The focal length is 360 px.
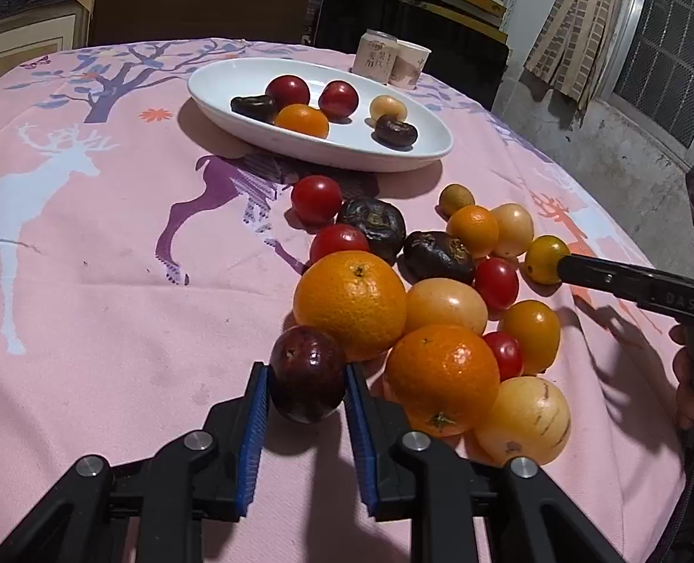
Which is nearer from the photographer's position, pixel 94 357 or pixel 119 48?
pixel 94 357

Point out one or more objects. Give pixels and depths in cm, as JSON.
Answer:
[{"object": "dark purple plum", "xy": [308, 381], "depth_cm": 10.5}, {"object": "pink deer-print tabletop", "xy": [77, 310], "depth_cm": 12.4}, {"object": "large orange", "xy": [350, 304], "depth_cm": 13.1}]

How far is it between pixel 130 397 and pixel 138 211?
117 millimetres

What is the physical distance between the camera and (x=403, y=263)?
0.211 metres

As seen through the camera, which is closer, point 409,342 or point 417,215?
point 409,342

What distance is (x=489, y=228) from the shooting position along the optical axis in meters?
0.221

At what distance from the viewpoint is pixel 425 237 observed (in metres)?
0.202

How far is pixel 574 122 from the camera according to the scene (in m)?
1.290

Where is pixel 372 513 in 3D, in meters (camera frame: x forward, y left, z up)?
(0.063, -0.007, -0.048)

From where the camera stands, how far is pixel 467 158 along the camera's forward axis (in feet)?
1.256

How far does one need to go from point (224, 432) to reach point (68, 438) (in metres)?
0.066

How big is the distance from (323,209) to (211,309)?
88mm

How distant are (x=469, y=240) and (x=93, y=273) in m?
0.216

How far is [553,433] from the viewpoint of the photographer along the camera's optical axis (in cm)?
11.0

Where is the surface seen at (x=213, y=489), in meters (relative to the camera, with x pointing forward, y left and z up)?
(0.061, 0.026, -0.043)

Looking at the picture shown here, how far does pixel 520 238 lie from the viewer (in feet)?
0.775

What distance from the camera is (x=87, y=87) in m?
0.292

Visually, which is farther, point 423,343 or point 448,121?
point 448,121
